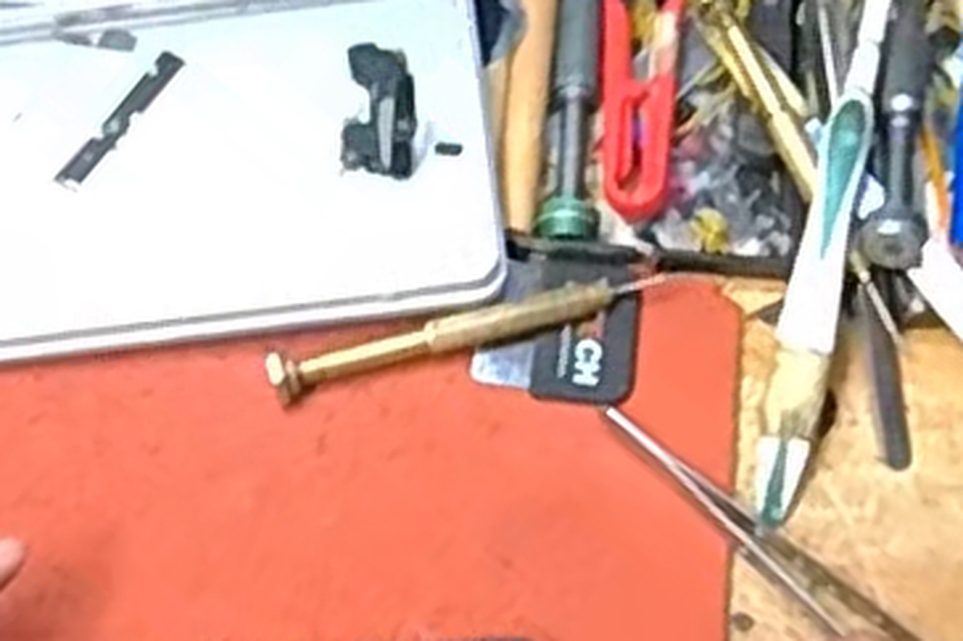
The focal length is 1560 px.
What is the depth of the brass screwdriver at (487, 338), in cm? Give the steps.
Opposite edges: (265, 374), (661, 279)
True size across the view: about 10.8 cm
Size in pixels = sqrt((661 - 265)^2 + (374 - 279)^2) = 407 px
Depth = focal length * true size / size in pixels = 1560 * 10.8 / 407 = 41.4 cm
